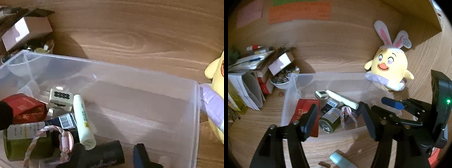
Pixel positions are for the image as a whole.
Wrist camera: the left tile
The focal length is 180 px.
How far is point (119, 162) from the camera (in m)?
0.17
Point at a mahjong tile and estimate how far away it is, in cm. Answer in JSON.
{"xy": [60, 97], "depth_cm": 24.6}
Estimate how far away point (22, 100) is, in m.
0.22
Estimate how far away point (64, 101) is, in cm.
24.3
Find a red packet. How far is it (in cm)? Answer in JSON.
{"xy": [24, 106], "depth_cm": 21.1}
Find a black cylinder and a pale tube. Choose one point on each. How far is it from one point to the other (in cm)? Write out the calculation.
Black cylinder: pixel (105, 159), depth ≈ 17.1 cm
Pale tube: pixel (83, 121), depth ≈ 19.6 cm
Offset across the image ≈ 4.3 cm
Depth offset = 19.6 − 17.1 = 2.5 cm
Distance = √(offset across the image² + depth offset²) = √(4.3² + 2.5²) = 5.0 cm
